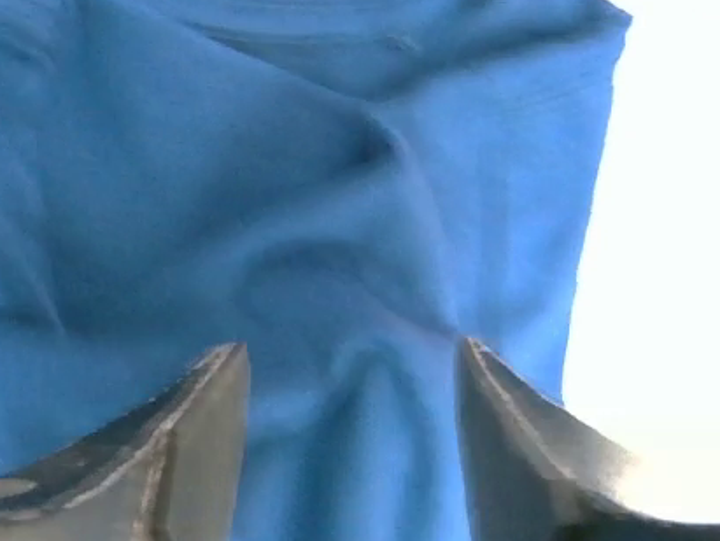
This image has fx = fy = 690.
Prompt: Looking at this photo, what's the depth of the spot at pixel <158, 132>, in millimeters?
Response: 148 millimeters

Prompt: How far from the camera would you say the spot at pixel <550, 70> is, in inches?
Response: 8.2 inches

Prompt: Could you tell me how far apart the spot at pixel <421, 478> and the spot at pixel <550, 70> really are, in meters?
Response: 0.127 meters

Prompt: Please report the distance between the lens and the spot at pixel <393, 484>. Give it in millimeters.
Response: 182 millimeters

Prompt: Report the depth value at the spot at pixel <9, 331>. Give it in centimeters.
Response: 13.7 centimeters

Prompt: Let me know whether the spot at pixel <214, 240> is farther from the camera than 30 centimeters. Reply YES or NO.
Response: NO

